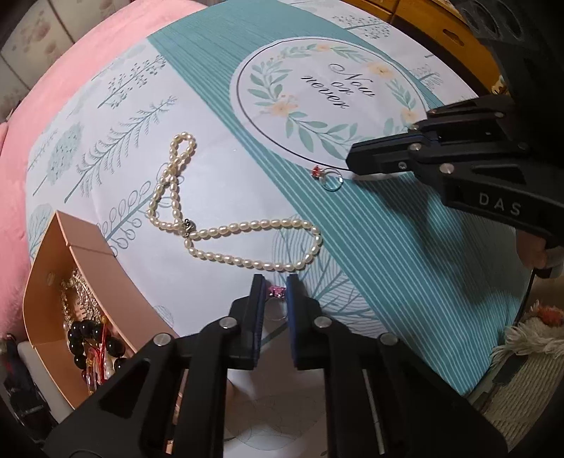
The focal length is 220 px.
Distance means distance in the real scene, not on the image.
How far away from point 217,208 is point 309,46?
0.212 metres

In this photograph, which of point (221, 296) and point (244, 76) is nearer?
point (221, 296)

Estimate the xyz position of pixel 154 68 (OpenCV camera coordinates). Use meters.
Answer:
(-0.150, -0.188, 0.185)

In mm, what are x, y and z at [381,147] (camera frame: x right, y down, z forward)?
(60, -42, 108)

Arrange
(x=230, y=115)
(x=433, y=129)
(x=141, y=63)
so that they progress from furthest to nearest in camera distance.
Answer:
(x=141, y=63) > (x=230, y=115) > (x=433, y=129)

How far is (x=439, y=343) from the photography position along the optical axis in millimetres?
115

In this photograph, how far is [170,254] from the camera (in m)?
0.134

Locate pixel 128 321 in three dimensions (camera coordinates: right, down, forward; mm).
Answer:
(-83, 56, 91)

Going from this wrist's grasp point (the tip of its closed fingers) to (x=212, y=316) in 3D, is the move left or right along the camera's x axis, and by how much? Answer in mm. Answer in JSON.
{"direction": "left", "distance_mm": 41}

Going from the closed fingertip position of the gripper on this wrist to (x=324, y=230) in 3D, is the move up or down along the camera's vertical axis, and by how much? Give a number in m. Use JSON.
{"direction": "up", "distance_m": 0.029}

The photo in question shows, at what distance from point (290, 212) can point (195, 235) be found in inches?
2.53

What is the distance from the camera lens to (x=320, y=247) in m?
0.135

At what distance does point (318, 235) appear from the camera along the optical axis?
134 millimetres

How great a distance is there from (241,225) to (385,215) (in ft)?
0.326

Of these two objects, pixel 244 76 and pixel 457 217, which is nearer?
pixel 457 217

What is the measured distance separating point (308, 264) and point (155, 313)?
0.110 m

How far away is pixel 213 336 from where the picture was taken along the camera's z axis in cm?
6.7

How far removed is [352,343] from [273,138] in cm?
14.1

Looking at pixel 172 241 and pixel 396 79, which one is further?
pixel 396 79

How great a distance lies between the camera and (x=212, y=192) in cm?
14.4

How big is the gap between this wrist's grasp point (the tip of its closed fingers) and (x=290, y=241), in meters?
0.025

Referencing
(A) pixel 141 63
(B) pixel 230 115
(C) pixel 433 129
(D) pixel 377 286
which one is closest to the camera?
(C) pixel 433 129

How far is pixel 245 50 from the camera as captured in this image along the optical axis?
0.608 ft

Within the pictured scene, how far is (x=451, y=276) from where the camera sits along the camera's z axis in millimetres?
128

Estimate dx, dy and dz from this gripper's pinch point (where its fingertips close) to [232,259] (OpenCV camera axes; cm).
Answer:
(-2.7, -1.1, 0.0)

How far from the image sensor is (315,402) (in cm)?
10.9

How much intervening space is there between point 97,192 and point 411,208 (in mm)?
267
